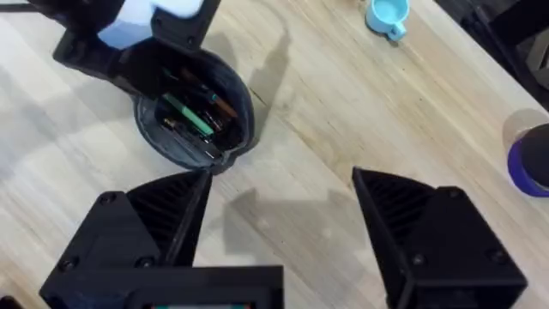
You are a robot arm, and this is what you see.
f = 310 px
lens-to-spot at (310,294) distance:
0.43 metres
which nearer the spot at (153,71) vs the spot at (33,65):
the spot at (153,71)
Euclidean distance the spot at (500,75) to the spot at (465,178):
0.18 metres
